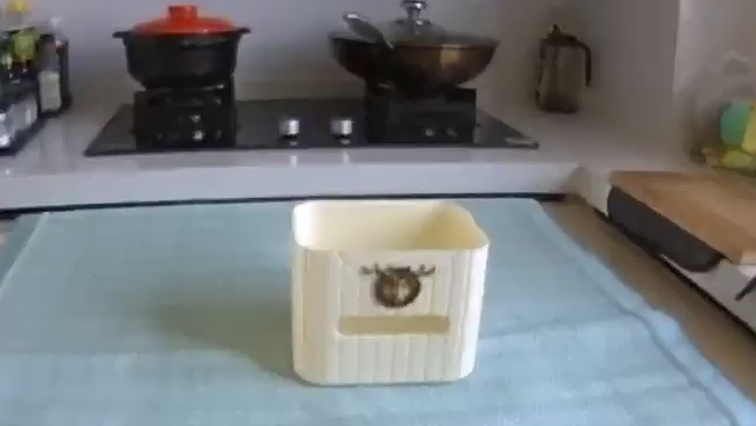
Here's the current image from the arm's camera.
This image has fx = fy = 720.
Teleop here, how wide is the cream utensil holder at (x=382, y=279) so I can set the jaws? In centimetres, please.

Probably around 15.5 centimetres.

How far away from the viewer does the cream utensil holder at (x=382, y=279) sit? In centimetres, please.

Close to 57.0 centimetres.

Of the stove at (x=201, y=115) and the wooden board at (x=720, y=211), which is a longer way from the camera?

That would be the stove.

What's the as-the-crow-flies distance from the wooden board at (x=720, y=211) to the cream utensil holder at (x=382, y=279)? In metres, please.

Close to 0.532 metres.

